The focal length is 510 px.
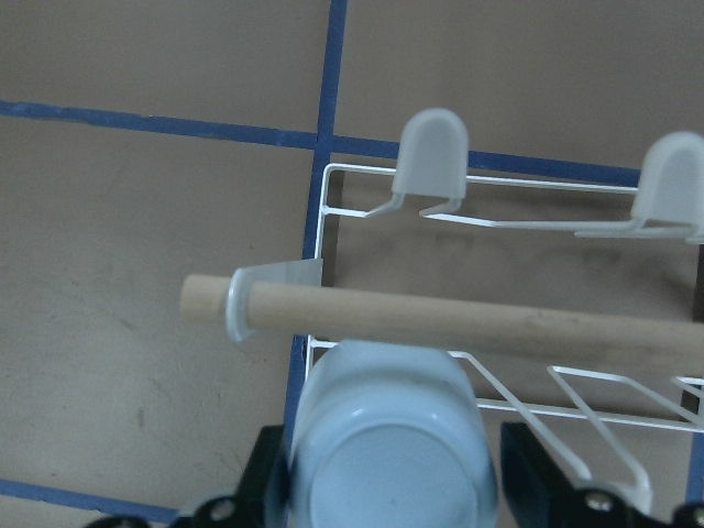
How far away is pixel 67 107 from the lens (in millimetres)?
315

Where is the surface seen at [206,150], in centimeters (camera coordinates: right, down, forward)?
(-8.9, -6.9, 30.8)

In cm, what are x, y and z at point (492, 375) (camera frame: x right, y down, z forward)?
(8.0, 6.4, 29.5)

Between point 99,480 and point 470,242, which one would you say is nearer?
point 470,242

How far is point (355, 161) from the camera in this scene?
0.300m

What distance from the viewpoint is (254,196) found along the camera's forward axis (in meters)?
0.306

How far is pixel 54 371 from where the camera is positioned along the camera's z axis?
1.042ft

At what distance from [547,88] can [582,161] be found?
0.046 m

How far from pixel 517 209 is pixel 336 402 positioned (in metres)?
0.189

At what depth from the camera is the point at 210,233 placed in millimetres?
309

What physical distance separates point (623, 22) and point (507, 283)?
161mm

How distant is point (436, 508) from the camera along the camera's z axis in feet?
0.467

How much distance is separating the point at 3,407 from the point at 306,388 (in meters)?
0.254

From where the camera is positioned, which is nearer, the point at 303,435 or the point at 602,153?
the point at 303,435

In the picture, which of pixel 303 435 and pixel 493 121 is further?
pixel 493 121

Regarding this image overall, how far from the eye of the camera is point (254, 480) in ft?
0.399

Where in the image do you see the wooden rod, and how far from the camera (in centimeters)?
[440, 319], 12.9 centimeters

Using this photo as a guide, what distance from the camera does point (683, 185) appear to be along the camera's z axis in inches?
5.40
